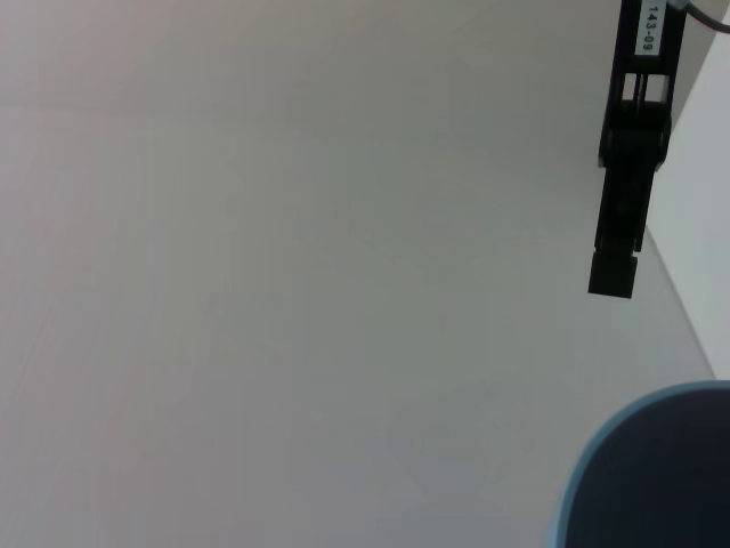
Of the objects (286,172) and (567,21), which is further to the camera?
(567,21)

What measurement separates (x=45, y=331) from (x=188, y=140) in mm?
282

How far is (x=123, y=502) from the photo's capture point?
429 millimetres

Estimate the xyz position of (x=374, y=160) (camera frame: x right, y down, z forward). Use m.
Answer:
(0.018, -0.123, 0.734)

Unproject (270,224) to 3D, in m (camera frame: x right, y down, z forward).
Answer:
(-0.080, -0.049, 0.641)

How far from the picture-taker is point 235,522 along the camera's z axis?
42.6cm

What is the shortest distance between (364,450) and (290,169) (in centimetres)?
33.7

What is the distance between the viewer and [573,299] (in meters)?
0.600

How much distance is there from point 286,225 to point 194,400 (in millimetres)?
209

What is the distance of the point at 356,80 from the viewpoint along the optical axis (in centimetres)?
83.4

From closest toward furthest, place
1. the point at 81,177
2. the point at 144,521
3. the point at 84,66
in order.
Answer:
the point at 144,521 → the point at 81,177 → the point at 84,66

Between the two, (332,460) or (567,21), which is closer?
(332,460)

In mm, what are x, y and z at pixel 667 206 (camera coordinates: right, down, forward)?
(288, -66, 650)

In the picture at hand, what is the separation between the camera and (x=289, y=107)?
2.614 feet

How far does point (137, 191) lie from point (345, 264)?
0.215 meters

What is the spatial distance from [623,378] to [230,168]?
0.414 metres

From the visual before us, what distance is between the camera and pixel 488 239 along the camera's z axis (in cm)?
65.2

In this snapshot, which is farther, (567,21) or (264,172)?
(567,21)

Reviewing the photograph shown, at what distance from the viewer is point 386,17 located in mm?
853

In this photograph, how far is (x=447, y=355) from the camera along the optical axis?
0.541m

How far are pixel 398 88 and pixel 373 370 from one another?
43.1 centimetres

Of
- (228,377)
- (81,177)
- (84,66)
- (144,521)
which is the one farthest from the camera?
(84,66)

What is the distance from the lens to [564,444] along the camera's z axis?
1.606ft
